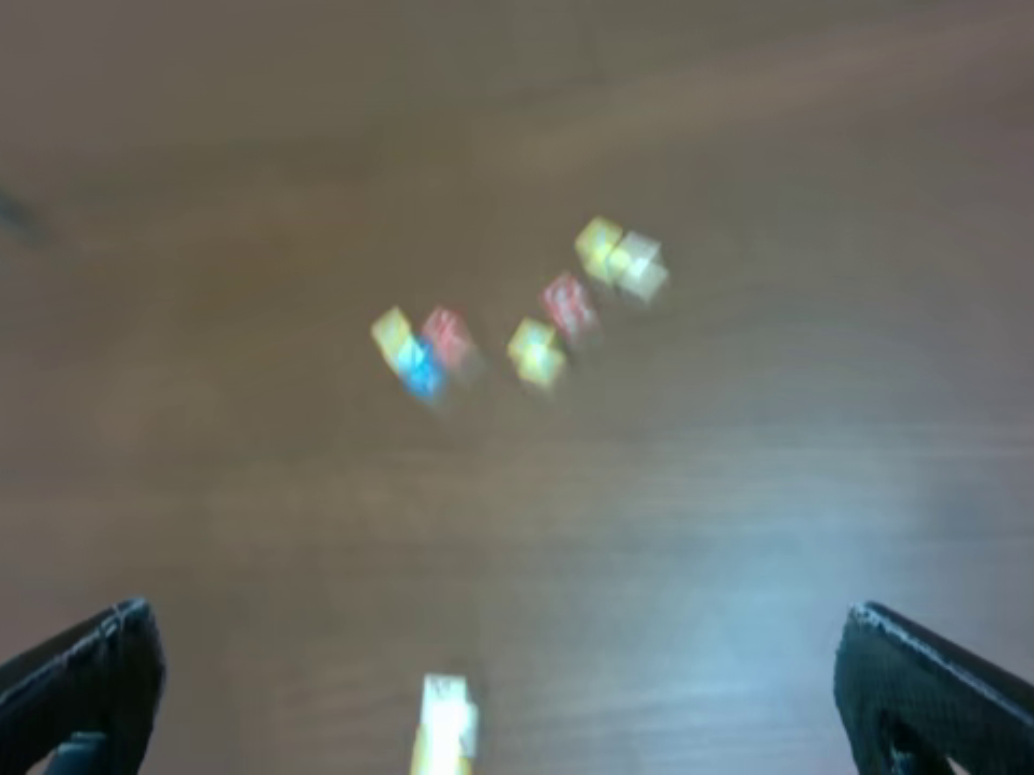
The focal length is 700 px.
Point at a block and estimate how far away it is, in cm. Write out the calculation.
Pixel: (440, 728)
Opposite edges: (419, 723), (477, 730)
Apparent size = √((477 - 419)² + (730 - 723)²) = 58 px
Real size ≈ 3.7 cm
Distance from the camera = focal length · real size / apparent size = 700 · 3.7 / 58 = 44.7 cm
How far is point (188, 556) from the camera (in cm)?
60.7
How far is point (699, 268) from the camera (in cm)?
54.9
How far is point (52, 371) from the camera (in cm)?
79.4
